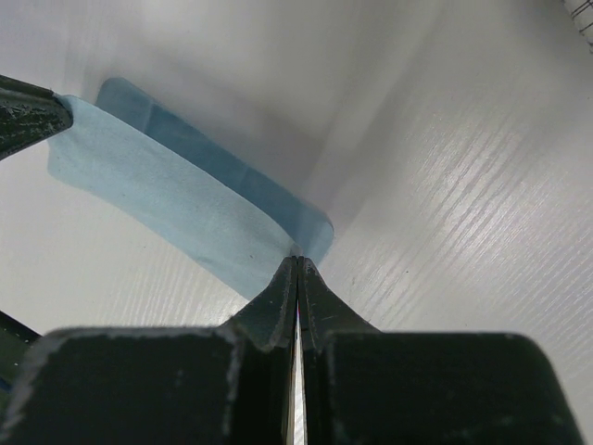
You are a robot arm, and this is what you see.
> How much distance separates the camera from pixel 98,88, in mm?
187
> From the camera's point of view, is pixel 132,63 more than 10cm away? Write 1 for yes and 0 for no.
1
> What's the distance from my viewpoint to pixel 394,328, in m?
0.188
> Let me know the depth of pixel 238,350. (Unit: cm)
3.6
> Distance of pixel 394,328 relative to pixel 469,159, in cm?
9.2
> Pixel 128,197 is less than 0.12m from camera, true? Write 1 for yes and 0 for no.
0
